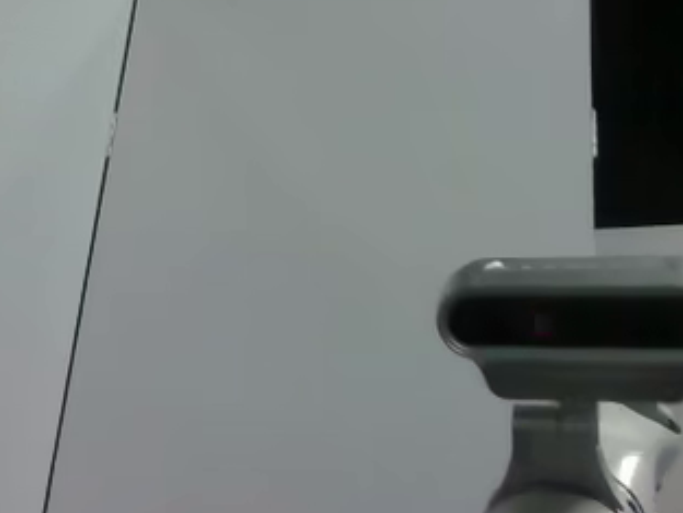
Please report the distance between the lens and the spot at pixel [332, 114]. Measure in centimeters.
109.0 cm
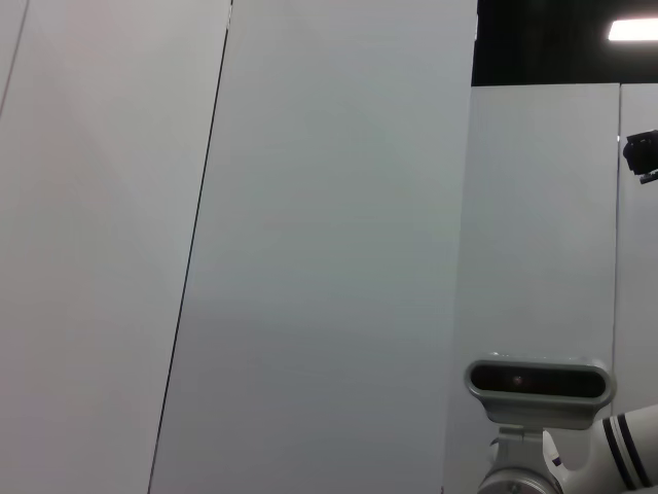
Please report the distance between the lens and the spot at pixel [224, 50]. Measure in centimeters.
100.4 cm
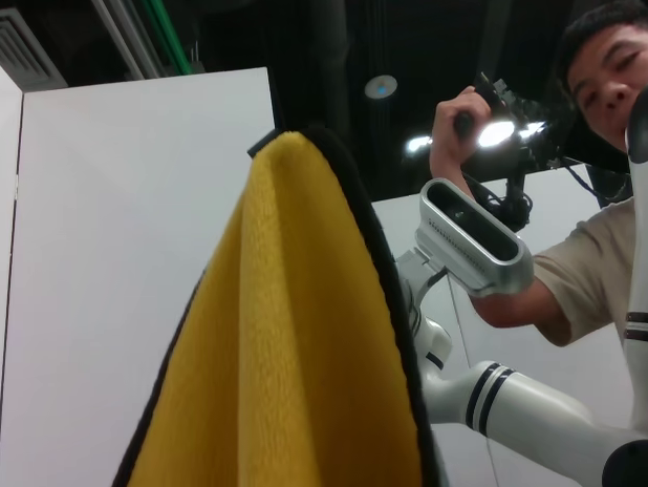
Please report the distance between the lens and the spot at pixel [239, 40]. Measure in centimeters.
318.4 cm
